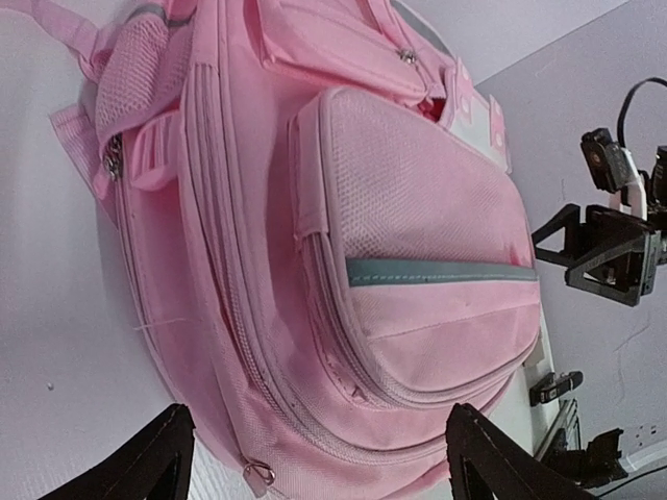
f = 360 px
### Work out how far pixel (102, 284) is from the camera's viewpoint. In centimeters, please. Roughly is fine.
Around 18 cm

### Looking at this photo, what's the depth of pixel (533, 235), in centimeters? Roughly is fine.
Around 30 cm

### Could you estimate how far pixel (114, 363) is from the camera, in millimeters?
Around 173 mm

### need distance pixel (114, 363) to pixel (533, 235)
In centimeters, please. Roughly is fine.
Around 36 cm

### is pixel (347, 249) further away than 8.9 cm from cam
Yes

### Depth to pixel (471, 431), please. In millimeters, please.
Around 78 mm

